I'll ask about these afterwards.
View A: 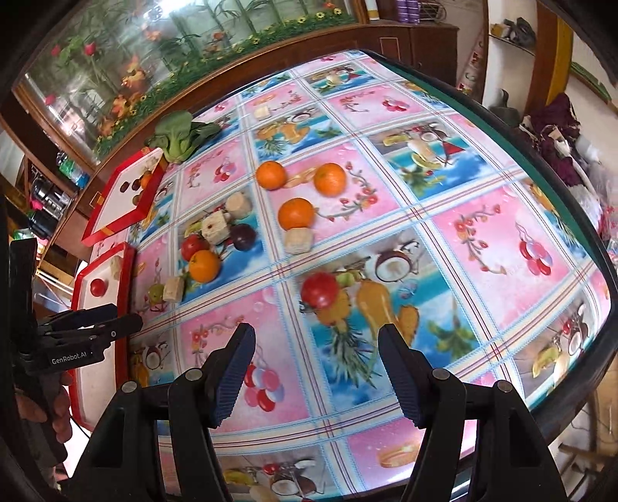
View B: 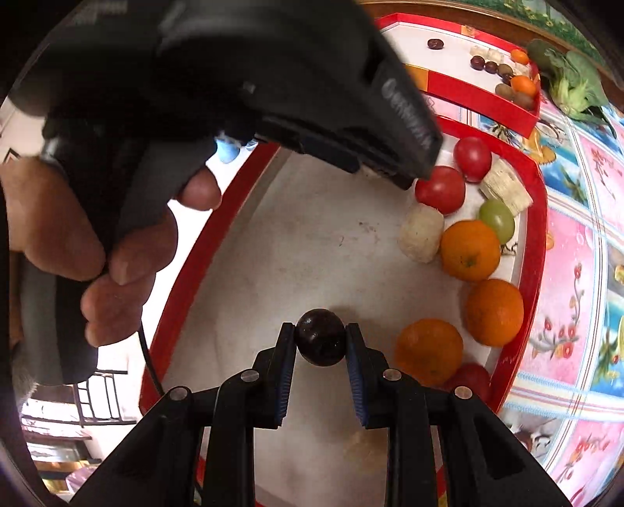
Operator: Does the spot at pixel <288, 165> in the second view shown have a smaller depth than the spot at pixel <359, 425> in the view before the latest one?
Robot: no
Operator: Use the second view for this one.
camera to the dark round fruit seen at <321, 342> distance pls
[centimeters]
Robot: 10.9
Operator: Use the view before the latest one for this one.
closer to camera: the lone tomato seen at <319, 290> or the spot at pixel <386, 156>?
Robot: lone tomato seen at <319, 290>
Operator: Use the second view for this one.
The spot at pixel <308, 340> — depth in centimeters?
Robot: 11.1
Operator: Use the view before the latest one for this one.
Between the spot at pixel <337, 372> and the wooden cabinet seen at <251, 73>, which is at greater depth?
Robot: wooden cabinet seen at <251, 73>
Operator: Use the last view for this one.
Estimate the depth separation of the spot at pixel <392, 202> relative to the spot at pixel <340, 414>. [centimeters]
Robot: 2.9
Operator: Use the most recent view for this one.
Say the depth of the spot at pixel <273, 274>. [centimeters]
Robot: 16.0
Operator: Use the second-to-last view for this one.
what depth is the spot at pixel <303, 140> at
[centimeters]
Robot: 30.9
